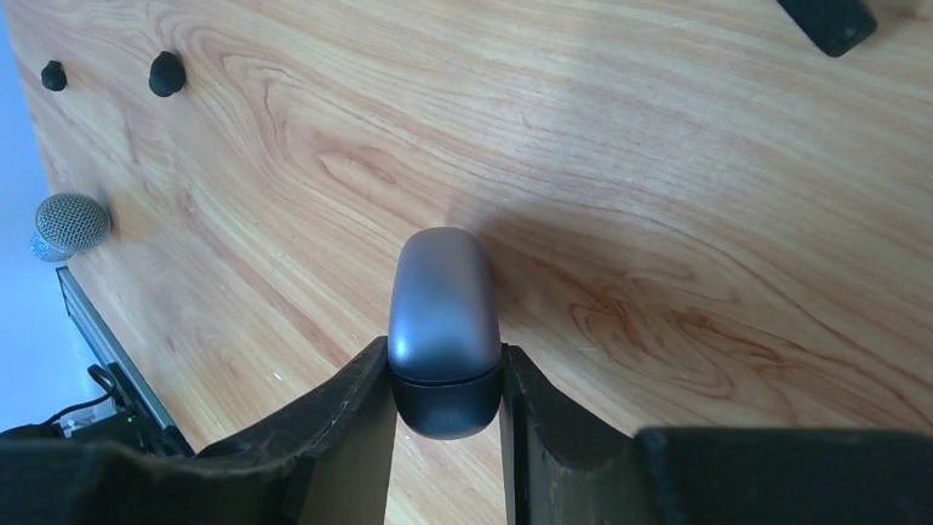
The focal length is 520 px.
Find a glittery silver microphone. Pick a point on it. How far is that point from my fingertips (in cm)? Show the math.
Where the fingertips would meet: pixel (448, 351), depth ≈ 14.9 cm
Glittery silver microphone: pixel (73, 221), depth ≈ 42.9 cm
Ahead = object depth - fingertip depth = 42.9 - 14.9 = 28.0 cm
Right of the fingertips ≈ -32.5 cm
Down from the fingertips ≈ -7.4 cm
Total distance = sqrt(ahead^2 + right^2 + down^2) = sqrt(28.0^2 + (-32.5)^2 + (-7.4)^2) = 43.5 cm
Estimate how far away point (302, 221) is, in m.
0.235
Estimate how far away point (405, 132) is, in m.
0.173
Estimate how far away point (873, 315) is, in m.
0.100
